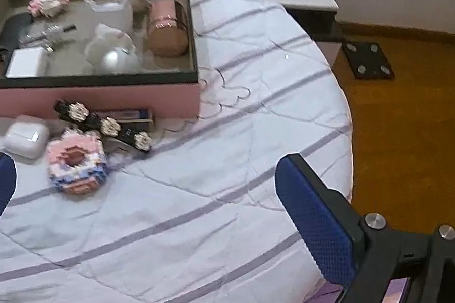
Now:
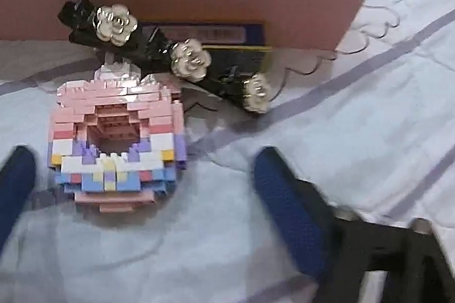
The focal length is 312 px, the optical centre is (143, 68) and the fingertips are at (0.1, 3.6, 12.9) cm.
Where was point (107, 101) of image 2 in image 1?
[71, 146]
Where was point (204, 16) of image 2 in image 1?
[120, 106]
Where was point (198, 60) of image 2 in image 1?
[113, 127]
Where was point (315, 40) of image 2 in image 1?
[179, 113]
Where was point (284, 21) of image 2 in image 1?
[162, 106]
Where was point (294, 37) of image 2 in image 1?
[167, 113]
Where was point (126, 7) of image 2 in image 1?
[83, 104]
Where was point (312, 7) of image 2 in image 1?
[176, 98]
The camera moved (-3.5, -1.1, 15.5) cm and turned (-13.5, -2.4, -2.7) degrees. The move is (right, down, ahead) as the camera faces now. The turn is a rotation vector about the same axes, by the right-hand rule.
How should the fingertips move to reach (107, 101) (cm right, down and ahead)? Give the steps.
Match in image 1: (71, 146)
Lens distortion: too large to triangulate
Estimated depth ≈ 11.3 cm
Right of the camera = (x - centre x) · depth / focal length = (107 - 143) · 11.3 / 312 = -1.3 cm
Down from the camera = (y - centre y) · depth / focal length = (101 - 68) · 11.3 / 312 = 1.2 cm
From the fingertips = (right, down, depth) - fingertips = (-1.3, 1.2, 11.3) - (0.1, 3.6, 12.9) = (-1.4, -2.4, -1.6) cm
Between the fingers? no
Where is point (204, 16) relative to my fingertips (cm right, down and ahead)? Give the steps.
Match in image 1: (120, 106)
Lens distortion: small
Corrected for the turn = (120, 106) rotated by (13.5, 2.4, 2.7) degrees = (133, 31)
Disparity in x = 133 - 204 = -71 px
Pixels from centre = 133 - 143 = -10 px
Depth = (focal length · move right - pixels from centre · move ahead) / disparity = (312 · (-3.5) - (-10) · 15.5) / (-71) = (-1092 - (-155)) / (-71) = -937 / (-71) = 13.2 cm
Right of the camera = (x - centre x) · depth / focal length = (204 - 143) · 13.2 / 312 = 2.6 cm
Down from the camera = (y - centre y) · depth / focal length = (16 - 68) · 13.2 / 312 = -2.2 cm
From the fingertips = (right, down, depth) - fingertips = (2.6, -2.2, 13.2) - (0.1, 3.6, 12.9) = (2.5, -5.8, 0.3) cm
Between the fingers? no
